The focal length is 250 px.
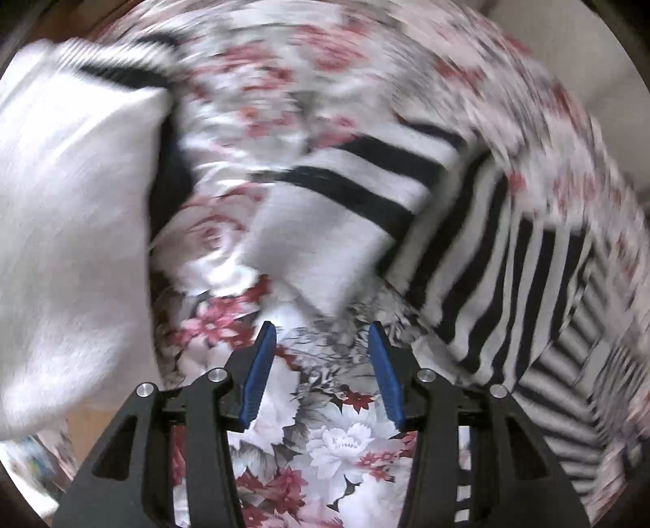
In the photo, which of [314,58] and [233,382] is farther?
[314,58]

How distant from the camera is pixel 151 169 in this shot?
0.116 metres

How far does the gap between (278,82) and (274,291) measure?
13.2 cm

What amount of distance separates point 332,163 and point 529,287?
6.76 inches

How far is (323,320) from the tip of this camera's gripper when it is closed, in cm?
1.0

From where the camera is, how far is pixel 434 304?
138 mm

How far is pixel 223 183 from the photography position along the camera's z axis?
0.135 m

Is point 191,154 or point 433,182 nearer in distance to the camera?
point 433,182

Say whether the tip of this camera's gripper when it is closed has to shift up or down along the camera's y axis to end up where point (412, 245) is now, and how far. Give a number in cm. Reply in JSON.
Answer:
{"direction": "up", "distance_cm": 4.7}

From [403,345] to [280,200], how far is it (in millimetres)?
108

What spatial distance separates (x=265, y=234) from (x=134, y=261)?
7.7 cm

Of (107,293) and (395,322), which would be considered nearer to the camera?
(107,293)

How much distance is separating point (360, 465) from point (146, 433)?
0.149m

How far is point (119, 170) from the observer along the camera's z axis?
96 millimetres

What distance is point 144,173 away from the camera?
0.365 ft

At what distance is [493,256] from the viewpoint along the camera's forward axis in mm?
142

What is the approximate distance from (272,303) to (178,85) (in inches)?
6.62

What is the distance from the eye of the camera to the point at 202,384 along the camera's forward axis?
7.0cm

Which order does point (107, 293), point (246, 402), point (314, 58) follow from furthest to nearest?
1. point (314, 58)
2. point (107, 293)
3. point (246, 402)

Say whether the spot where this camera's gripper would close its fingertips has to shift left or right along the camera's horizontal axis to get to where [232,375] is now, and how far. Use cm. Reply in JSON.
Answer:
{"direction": "left", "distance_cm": 3.0}

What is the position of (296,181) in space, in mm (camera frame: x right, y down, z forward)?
(-12, -42, 116)

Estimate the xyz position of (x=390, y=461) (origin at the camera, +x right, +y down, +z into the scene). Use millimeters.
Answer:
(48, 136, 133)

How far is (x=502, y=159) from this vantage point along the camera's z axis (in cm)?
13.9

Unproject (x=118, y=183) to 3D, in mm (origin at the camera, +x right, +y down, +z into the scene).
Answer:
(-110, -45, 96)

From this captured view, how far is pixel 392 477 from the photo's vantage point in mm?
129

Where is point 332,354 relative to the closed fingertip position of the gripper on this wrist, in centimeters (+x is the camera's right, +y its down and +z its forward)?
(0.7, 1.5, 0.7)

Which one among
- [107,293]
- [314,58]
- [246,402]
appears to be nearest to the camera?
[246,402]
